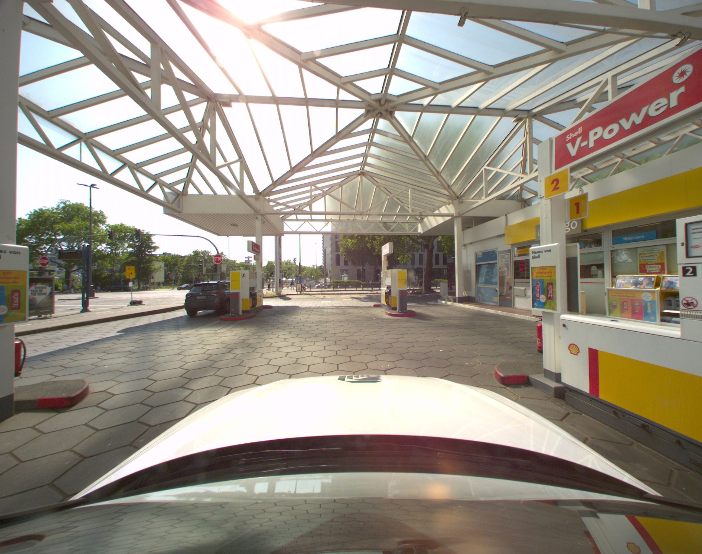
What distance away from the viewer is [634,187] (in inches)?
266

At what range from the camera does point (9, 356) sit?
290cm

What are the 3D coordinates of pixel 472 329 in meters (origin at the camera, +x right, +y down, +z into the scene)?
(3.34, 1.52, 7.52)

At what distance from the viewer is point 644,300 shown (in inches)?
100

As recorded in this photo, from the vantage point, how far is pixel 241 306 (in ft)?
34.6

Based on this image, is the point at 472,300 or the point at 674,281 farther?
the point at 472,300

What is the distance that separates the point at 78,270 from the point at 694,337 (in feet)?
275

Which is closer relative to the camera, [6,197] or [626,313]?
[626,313]

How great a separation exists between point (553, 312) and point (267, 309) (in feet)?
40.5

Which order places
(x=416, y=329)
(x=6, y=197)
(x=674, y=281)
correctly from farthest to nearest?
(x=416, y=329)
(x=6, y=197)
(x=674, y=281)

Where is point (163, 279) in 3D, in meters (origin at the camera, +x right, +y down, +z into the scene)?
(-57.77, 1.15, 79.00)

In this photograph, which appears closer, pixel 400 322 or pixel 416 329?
pixel 416 329

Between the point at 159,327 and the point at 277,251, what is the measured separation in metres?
17.2

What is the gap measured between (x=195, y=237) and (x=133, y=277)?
21.3ft

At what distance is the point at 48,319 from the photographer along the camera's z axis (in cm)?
1202

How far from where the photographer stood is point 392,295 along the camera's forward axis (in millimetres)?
11851

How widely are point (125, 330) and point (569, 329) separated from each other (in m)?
11.1

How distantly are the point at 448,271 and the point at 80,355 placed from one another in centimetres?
1616

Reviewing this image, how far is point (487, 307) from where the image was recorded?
1227cm

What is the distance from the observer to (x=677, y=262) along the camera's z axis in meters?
2.10

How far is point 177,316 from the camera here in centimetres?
1185

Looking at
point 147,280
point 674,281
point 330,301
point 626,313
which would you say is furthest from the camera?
point 147,280

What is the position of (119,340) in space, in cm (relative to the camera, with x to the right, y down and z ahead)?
(-603, 164, 670)
